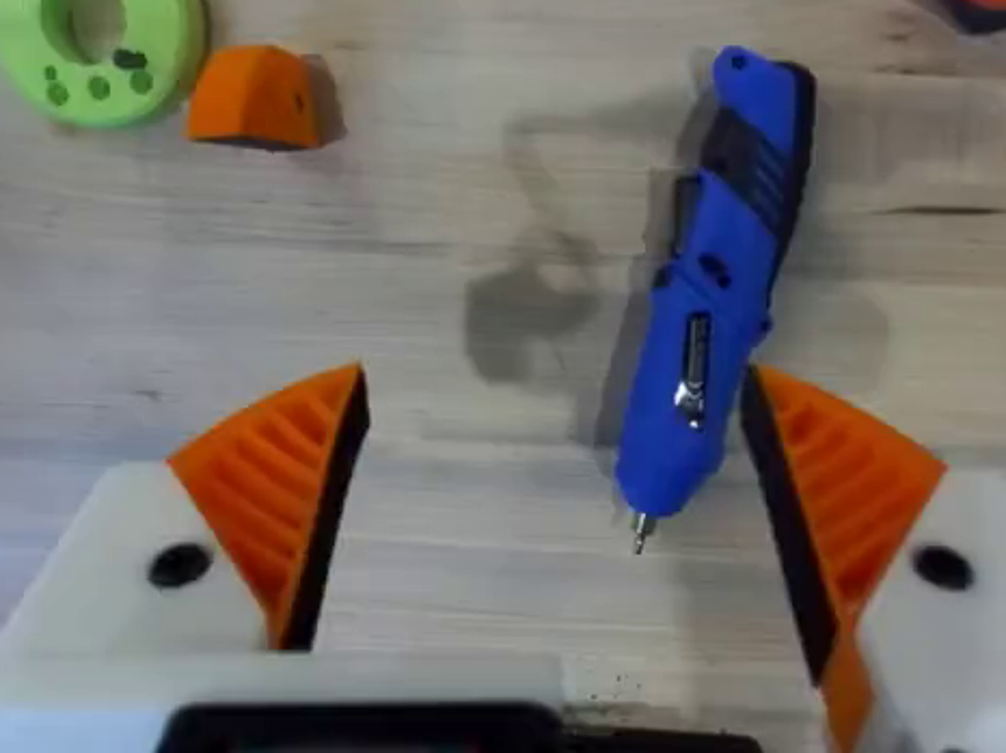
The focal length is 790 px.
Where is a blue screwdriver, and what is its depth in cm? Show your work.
Pixel: (726, 300)
Opposite edges: (654, 519), (776, 60)
Span in pixels = √((776 - 654)² + (519 - 60)²) = 475 px
True span ≈ 20.1 cm
Distance = focal length × true span / span in pixels = 790 × 20.1 / 475 = 33.4 cm
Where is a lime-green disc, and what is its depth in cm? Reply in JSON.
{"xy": [93, 39], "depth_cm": 35.4}
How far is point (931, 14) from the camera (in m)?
0.34
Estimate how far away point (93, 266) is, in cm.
37.8
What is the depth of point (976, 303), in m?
0.37
